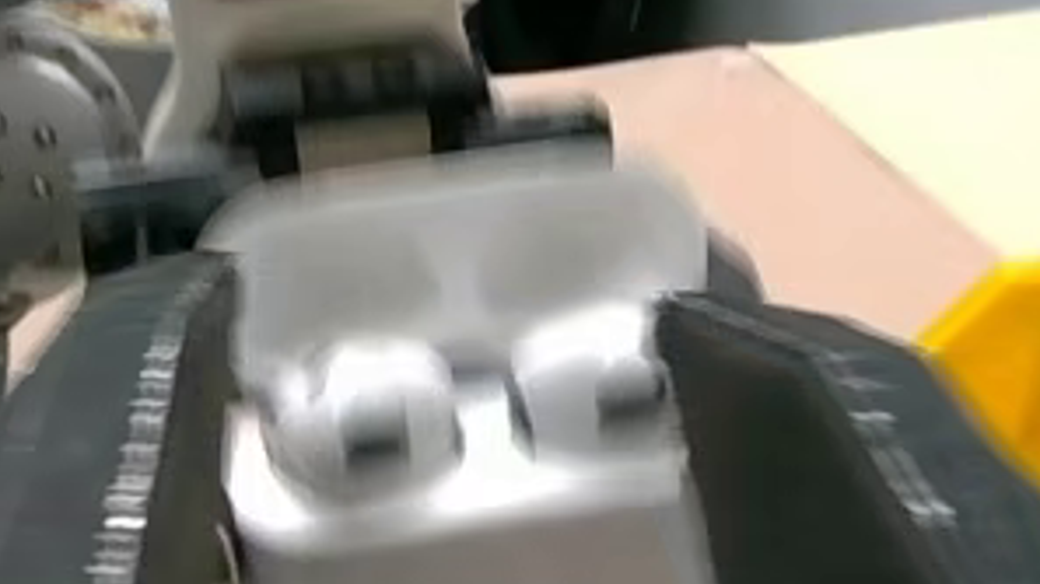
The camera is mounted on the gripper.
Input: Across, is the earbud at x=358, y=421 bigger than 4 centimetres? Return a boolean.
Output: False
